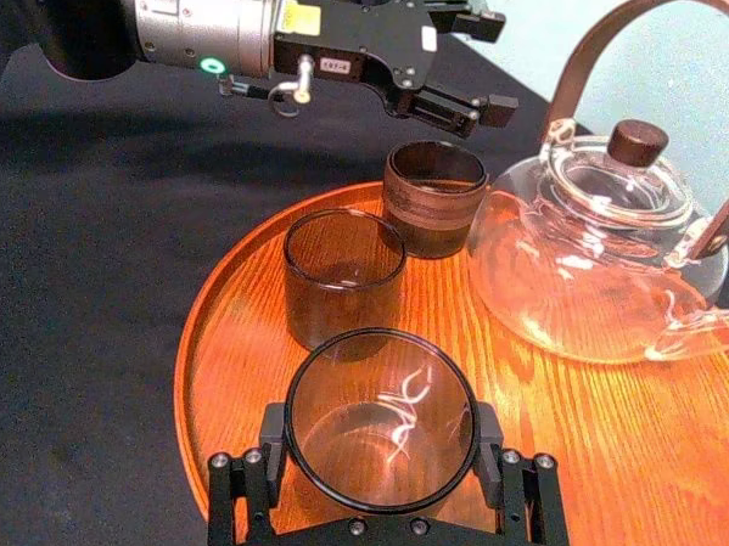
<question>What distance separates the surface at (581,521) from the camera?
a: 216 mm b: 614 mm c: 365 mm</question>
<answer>a</answer>
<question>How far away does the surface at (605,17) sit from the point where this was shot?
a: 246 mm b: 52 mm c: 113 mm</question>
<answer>a</answer>
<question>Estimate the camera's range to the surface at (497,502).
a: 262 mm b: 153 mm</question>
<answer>b</answer>
